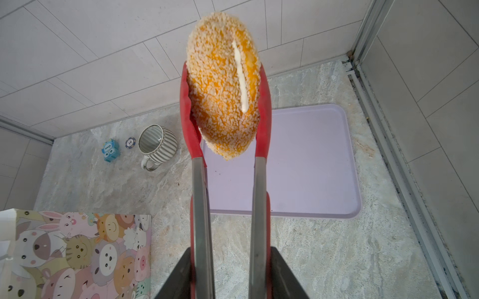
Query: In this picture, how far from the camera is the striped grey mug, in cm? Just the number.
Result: 45.6
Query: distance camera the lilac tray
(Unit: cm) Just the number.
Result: 39.8
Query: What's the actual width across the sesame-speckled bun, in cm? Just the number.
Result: 4.6
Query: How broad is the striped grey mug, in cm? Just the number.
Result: 9.8
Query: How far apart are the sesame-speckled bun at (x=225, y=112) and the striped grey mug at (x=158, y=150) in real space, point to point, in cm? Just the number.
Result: 39.6
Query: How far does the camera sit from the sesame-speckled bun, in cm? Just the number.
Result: 11.0
